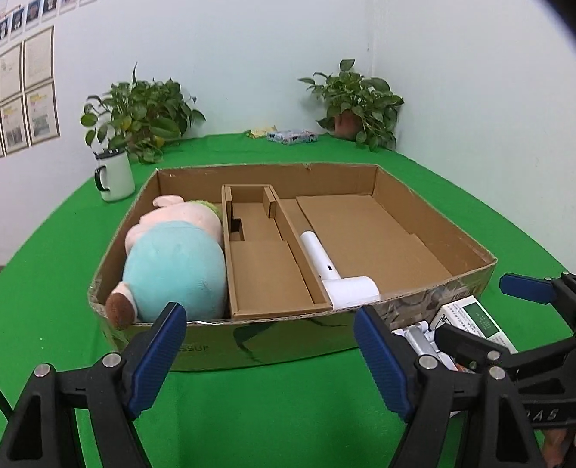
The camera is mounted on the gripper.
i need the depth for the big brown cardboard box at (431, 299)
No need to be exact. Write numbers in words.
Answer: Twenty-three centimetres
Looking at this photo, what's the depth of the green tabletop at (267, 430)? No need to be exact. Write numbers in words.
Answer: Seventeen centimetres
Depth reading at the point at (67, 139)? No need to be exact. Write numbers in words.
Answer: Ninety-five centimetres
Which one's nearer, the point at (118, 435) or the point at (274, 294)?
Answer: The point at (118, 435)
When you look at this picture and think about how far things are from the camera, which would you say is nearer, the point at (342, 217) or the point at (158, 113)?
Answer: The point at (342, 217)
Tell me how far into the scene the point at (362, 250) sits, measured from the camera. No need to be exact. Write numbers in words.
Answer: Thirty-eight centimetres
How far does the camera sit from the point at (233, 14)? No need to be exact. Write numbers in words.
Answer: Eighty-eight centimetres
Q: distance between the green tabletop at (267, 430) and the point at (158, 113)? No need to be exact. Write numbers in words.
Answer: One hundred four centimetres
